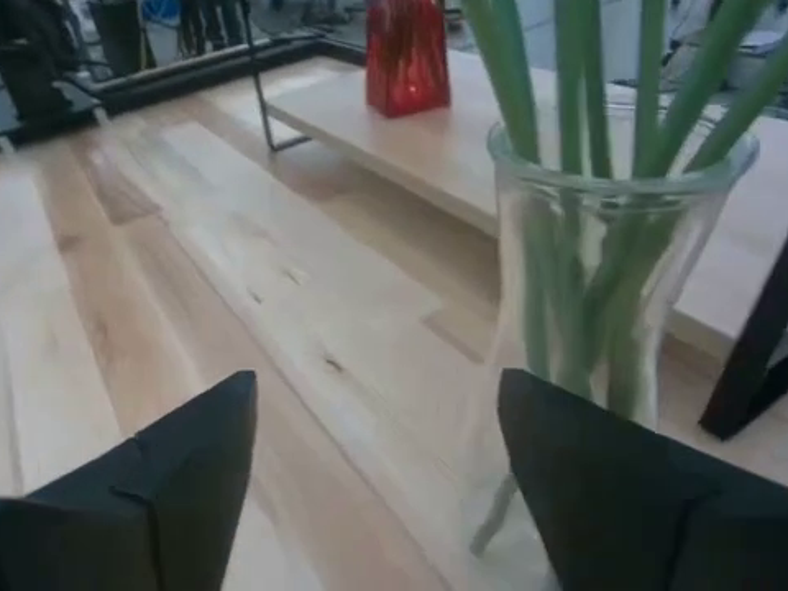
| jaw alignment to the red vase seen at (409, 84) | 4.7 centimeters right, then 6.5 centimeters up |
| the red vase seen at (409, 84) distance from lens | 38.3 centimeters |
